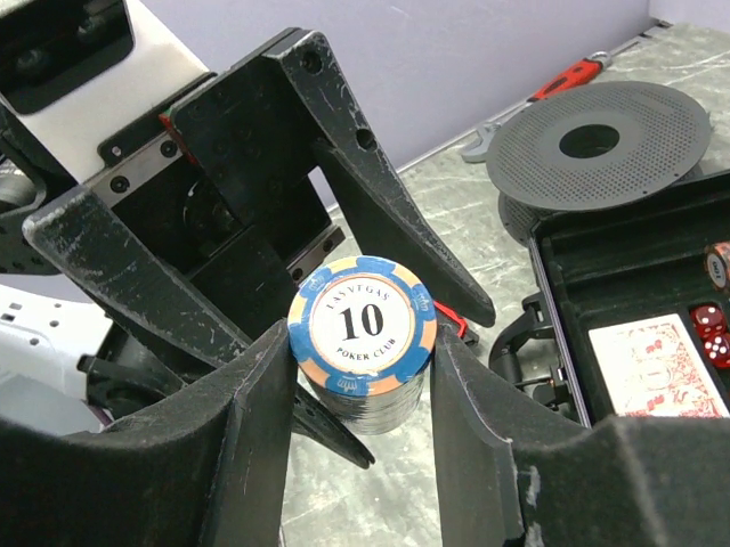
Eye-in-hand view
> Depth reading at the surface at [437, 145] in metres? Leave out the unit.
0.73
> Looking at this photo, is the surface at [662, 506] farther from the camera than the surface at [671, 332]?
no
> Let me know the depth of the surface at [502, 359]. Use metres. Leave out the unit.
0.39
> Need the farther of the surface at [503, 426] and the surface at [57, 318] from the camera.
surface at [57, 318]
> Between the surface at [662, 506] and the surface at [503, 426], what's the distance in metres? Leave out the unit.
0.04
